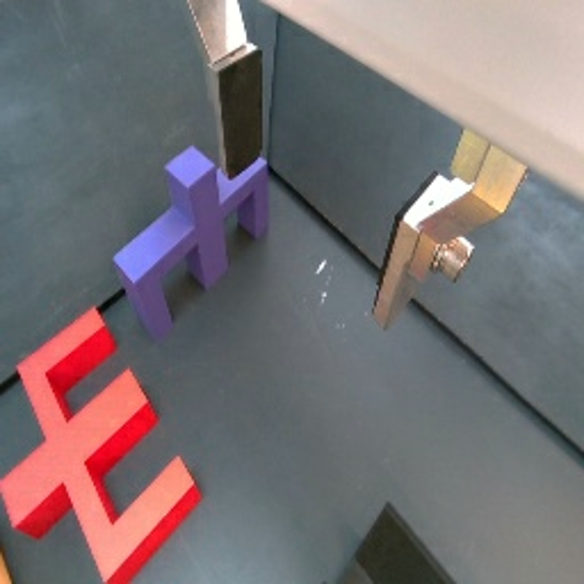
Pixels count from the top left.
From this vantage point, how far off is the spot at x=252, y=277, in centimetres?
I'd estimate 37.3 centimetres.
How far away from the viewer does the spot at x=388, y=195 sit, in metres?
Its depth is about 0.366 metres.
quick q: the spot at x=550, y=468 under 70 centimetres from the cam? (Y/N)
Y
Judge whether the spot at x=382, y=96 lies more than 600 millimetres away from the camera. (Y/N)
N
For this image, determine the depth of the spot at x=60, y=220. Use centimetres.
About 32.2 centimetres.
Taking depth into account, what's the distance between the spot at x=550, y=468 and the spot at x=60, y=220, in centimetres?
Somewhere around 44.7 centimetres.
